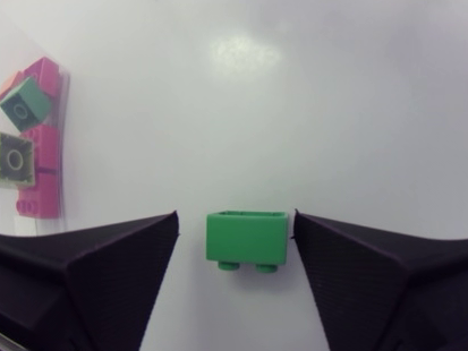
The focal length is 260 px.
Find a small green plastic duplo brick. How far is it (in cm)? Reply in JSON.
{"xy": [246, 239], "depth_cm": 9.4}
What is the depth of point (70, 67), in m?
0.177
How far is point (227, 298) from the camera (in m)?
0.121
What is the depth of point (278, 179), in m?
0.127
